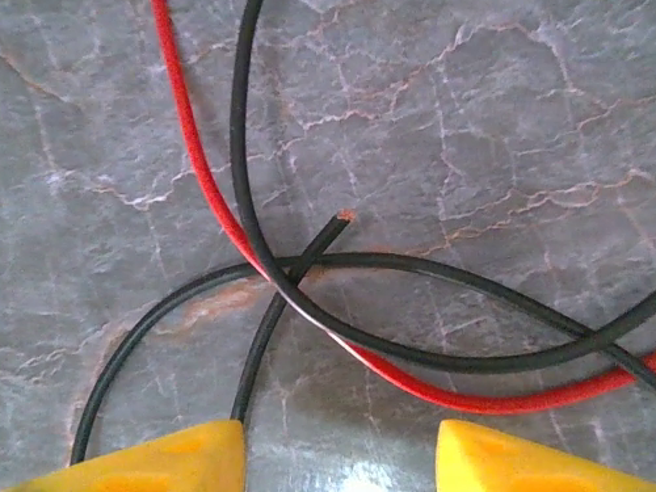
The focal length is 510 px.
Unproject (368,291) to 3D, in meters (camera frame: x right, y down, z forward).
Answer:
(0.009, 0.010, 0.112)

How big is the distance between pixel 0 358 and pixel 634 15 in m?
0.170

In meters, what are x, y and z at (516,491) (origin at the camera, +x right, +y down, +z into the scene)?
(0.025, 0.032, 0.066)

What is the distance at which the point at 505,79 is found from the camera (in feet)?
0.338

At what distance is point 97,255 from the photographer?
0.129m

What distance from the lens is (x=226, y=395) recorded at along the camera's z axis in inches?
4.81

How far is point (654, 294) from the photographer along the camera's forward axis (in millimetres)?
94

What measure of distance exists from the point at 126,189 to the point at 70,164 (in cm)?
1.7

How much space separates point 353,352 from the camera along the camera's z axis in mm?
113

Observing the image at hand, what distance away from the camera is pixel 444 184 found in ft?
0.352

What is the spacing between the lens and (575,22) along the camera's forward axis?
99mm

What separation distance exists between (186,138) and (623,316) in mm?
100

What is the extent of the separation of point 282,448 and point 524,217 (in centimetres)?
7.5

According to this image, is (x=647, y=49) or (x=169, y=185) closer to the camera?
(x=647, y=49)

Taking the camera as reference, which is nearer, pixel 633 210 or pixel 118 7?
pixel 633 210

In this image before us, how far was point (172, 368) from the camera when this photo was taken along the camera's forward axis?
4.94 inches
